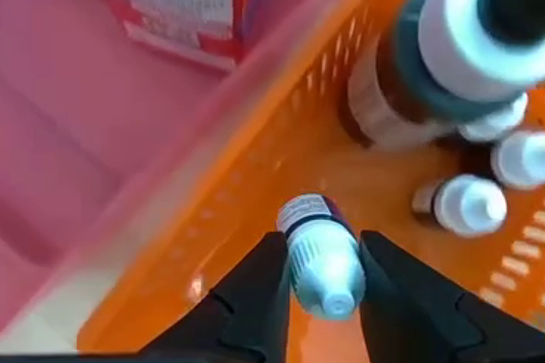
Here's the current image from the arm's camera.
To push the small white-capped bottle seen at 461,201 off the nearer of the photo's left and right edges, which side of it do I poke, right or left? Left.
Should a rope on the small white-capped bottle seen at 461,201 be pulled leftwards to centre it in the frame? Yes.
